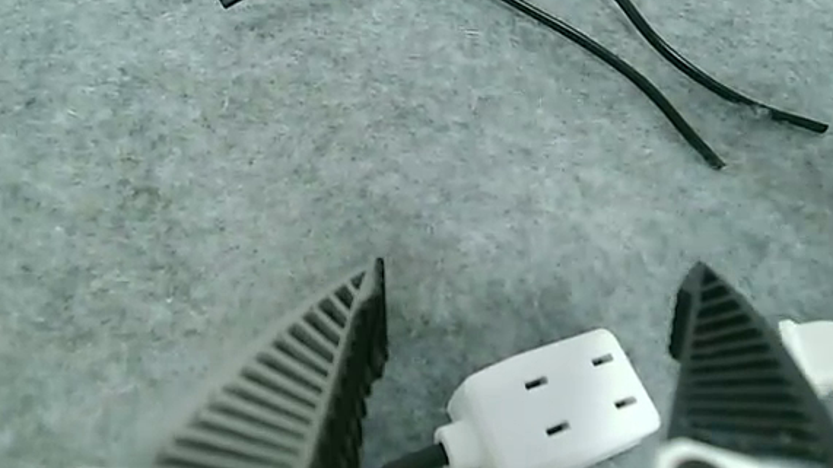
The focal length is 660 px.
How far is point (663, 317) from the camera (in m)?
0.218
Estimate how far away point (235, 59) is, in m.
0.241
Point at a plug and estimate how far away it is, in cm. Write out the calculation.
Pixel: (560, 406)
Opposite edges: (447, 456), (636, 374)
Apparent size = √((636 - 447)² + (456 - 374)²) = 206 px
Physical size ≈ 5.6 cm
Distance from the camera = focal length × physical size / apparent size = 660 × 5.6 / 206 = 17.9 cm
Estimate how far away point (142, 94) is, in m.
0.220
